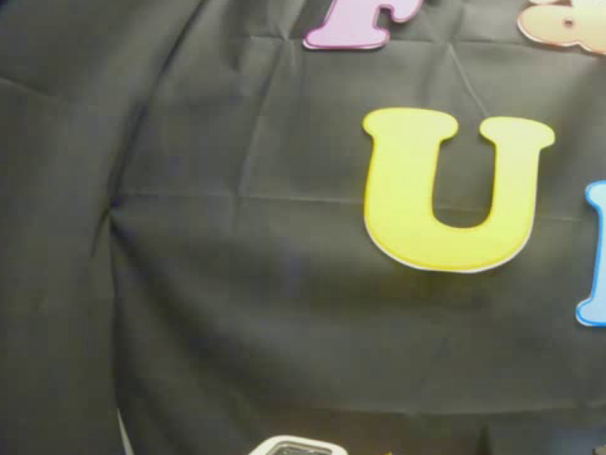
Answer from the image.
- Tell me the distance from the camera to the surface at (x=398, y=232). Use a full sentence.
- The surface at (x=398, y=232) is at a depth of 69.3 cm.
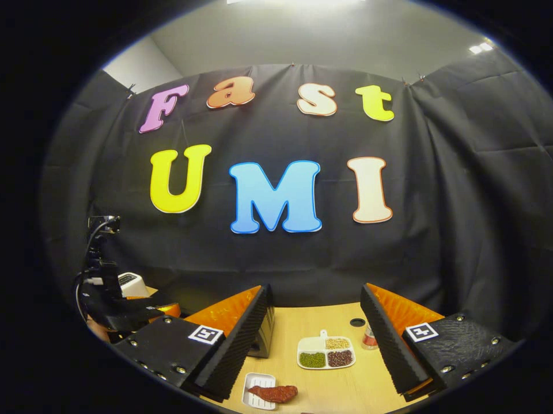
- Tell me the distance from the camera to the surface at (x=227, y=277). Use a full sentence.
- The surface at (x=227, y=277) is at a depth of 63.2 cm.
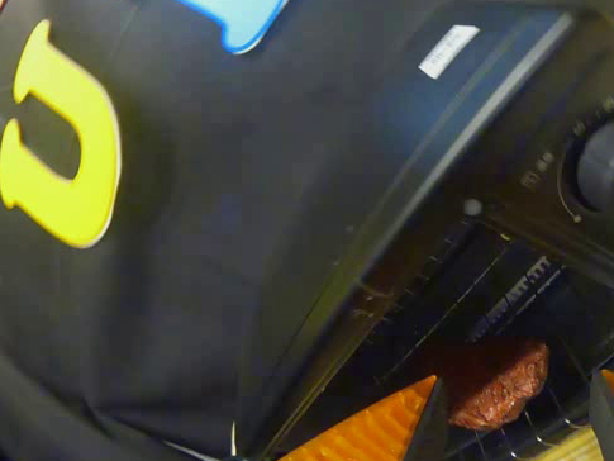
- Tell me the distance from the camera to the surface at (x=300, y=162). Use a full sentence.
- The surface at (x=300, y=162) is at a depth of 45.1 cm.
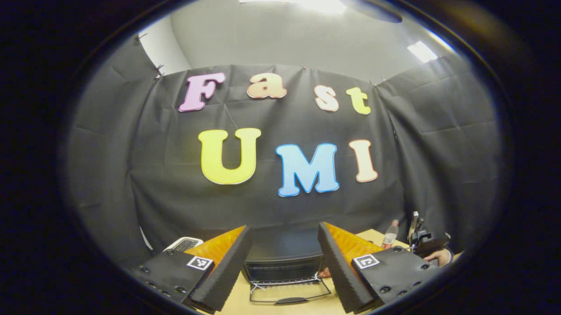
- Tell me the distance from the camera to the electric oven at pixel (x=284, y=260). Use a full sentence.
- The electric oven at pixel (x=284, y=260) is at a depth of 35.0 cm.
